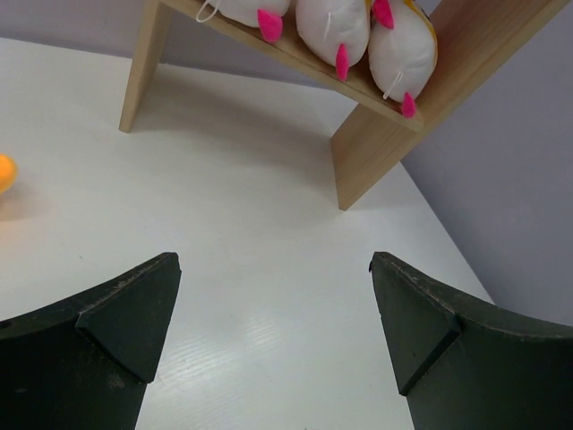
Input: Which direction of camera yaw, right or left, would bring the orange toy at [9, 169] closer to the middle of the image?
Output: left
Input: Which side of the white-faced stuffed toy at [333, 27] do I put my fingers on to slide it farther from the gripper, left or right, in the camera view?
Output: left
Input: Pulling a string tight with the orange toy at [9, 169] as the anchor and the white-faced stuffed toy at [333, 27] as the far end, which way does it stretch in the image, left or right?
Output: right
